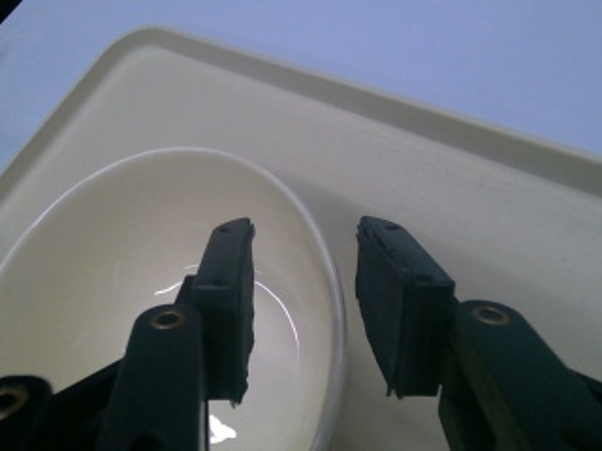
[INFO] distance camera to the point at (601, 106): 17 cm.
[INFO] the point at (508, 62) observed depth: 19 cm.
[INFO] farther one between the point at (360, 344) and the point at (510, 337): The point at (360, 344).
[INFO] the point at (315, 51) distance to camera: 22 cm.
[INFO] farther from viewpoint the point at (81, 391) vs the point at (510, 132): The point at (510, 132).
